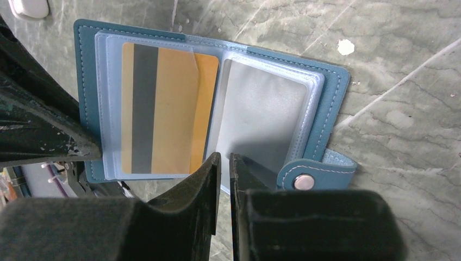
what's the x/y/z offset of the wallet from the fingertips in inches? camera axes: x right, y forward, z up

-0.9, -0.1, 1.5

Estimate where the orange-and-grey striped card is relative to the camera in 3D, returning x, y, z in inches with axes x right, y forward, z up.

-1.5, 5.4, 1.2

